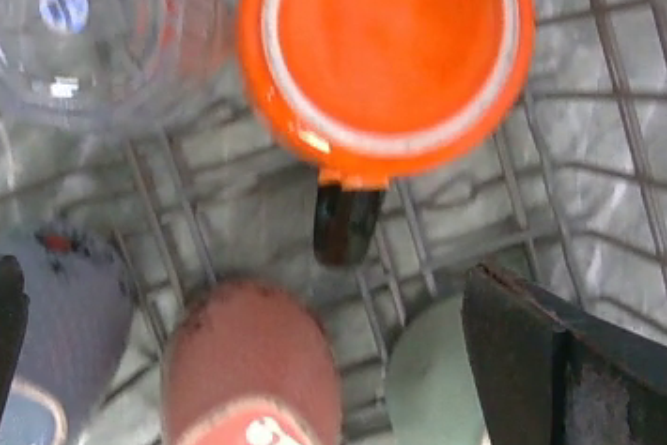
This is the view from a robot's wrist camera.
Query: If you cut out the orange mug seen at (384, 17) and the grey-blue cup seen at (76, 276) and pasted them in a row keeping their left-to-right order, which would be leftmost, the grey-blue cup seen at (76, 276) or the orange mug? Return JSON.
Result: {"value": "the grey-blue cup"}
Query: In pixel coordinates where y counts downward from the top row, which of the orange mug or the grey-blue cup seen at (76, 276) has the larger y value? Return JSON.
Result: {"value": "the grey-blue cup"}
Query: To keep a tool well away from the grey-blue cup seen at (76, 276), on which side of the orange mug should it wait, right or left in the image? Return JSON.
Result: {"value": "right"}
Query: If the screen darkens row by row starting at the top, which of the mint green cup seen at (434, 412) or the orange mug goes dark first? Return JSON.
Result: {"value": "the orange mug"}
Query: If I flick the mint green cup seen at (434, 412) sideways toward whichever left-or-right border of the image is closest, does it go right or left? Return JSON.
Result: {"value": "right"}
